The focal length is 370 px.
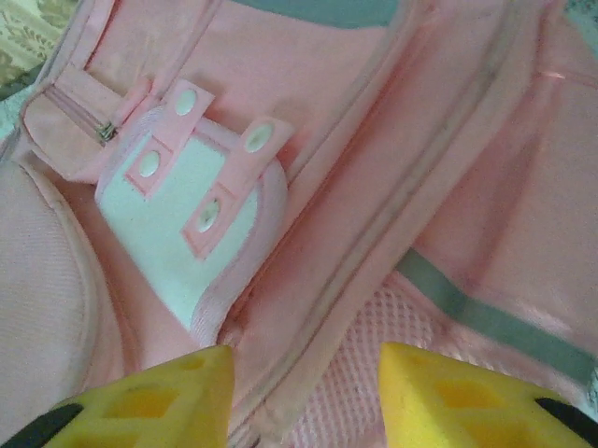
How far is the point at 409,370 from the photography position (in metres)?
0.07

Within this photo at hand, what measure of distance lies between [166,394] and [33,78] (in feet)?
1.60

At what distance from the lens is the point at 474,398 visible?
0.230 ft

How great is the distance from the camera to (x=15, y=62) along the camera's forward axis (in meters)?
0.39

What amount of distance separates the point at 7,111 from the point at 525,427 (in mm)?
525

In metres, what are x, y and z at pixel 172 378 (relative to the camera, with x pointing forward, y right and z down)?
(0.073, -0.026, 0.031)

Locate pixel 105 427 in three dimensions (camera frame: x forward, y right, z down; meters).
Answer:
(0.058, -0.032, 0.033)

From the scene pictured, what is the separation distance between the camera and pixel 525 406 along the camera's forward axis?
0.06 m

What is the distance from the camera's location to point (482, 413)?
60 mm

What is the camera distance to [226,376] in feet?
0.27

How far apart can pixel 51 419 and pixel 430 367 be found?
70 mm

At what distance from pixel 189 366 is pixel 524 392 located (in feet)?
0.22

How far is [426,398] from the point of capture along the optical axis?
64 mm

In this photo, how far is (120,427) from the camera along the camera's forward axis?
2.30 inches
